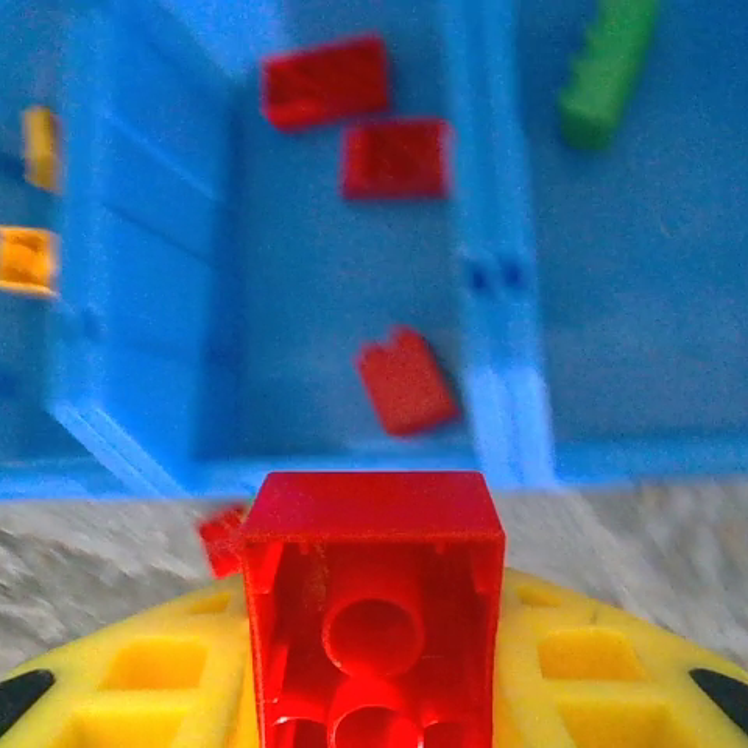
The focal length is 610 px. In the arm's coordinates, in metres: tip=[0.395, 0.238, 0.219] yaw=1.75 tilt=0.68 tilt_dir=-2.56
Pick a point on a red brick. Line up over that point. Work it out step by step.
Red brick: at (376, 592)
Spot straight below the gripper: (370, 605)
Error right in the image ~ 0.010 m
Error up in the image ~ 0.006 m
Image right, in the arm's axes = (cos(yaw), sin(yaw)) = (cos(1.75), sin(1.75)) = (-0.178, 0.984)
Image up, in the arm's axes = (-sin(yaw), cos(yaw)) = (-0.984, -0.178)
Move = error right * image right + error up * image up = 0.010 * (-0.178, 0.984) + 0.006 * (-0.984, -0.178) = (-0.008, 0.009) m
Target = tip + move = (0.395, 0.238) + (-0.008, 0.009) = (0.387, 0.247) m
Distance to move = sqrt((-0.008)**2 + 0.009**2) = 0.012 m
Lined up already (within 0.02 m)? 0.012 < 0.02, so yes
